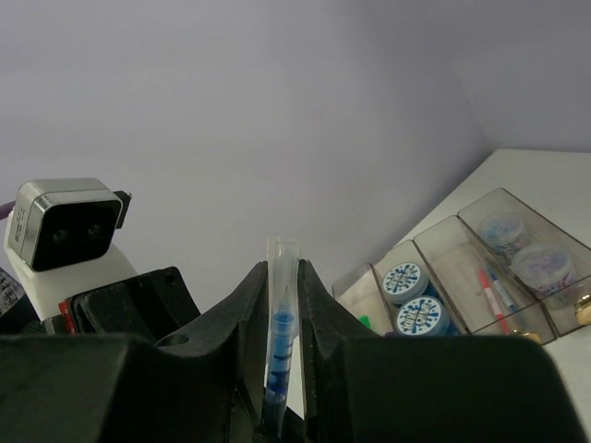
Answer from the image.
Report the depth value at the spot at (177, 240).
(a) 130.4 centimeters (b) 59.2 centimeters (c) 87.9 centimeters
(b) 59.2 centimeters
How far does the camera sit from the spot at (58, 131)?
(a) 11.9 centimeters (b) 5.8 centimeters (c) 49.9 centimeters (d) 24.3 centimeters
(c) 49.9 centimeters
I want the one farther from the camera, the spot at (75, 306) or the spot at (407, 60).
(a) the spot at (407, 60) (b) the spot at (75, 306)
(a) the spot at (407, 60)
Compute the depth of the spot at (247, 256) in camera coordinates.
(a) 63.9 centimeters (b) 107.0 centimeters
(a) 63.9 centimeters
